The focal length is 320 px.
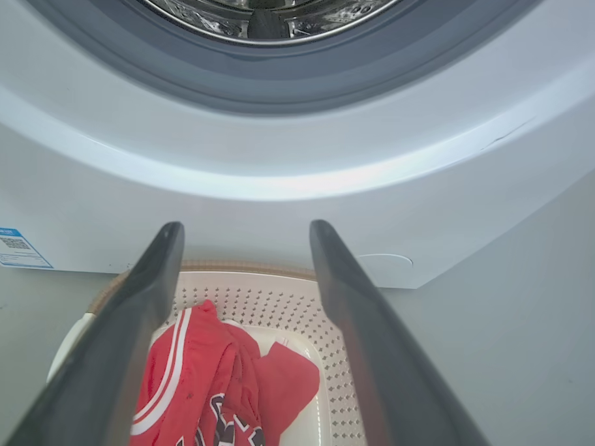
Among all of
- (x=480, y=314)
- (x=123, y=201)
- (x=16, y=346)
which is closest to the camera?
(x=123, y=201)

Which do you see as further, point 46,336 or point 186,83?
point 46,336

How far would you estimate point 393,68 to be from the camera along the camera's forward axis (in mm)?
213

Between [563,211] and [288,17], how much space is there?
701 millimetres

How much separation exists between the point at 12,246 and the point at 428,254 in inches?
19.91

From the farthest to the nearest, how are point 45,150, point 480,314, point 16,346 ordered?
1. point 480,314
2. point 16,346
3. point 45,150

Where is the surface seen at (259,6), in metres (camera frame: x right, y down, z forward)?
(-0.062, -0.363, 0.515)

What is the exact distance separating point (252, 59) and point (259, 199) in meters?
0.118

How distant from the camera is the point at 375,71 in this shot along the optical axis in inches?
8.46

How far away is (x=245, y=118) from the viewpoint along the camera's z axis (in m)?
0.239

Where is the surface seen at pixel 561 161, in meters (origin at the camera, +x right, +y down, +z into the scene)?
(0.211, -0.050, 0.278)

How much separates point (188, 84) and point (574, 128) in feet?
0.907

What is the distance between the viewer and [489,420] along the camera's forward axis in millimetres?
472

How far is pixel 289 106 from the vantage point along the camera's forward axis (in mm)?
234

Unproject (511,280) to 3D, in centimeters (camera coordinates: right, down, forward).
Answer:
(37.5, 10.2, 61.5)

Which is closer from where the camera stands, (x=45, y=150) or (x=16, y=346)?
(x=45, y=150)

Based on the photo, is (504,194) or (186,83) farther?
(504,194)

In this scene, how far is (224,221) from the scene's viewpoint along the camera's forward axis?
31.8 centimetres

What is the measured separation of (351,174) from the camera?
0.291 m

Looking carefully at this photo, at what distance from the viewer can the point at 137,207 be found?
290mm

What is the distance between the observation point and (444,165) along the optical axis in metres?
0.273

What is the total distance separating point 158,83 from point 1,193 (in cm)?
19.7

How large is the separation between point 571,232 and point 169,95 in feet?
2.724
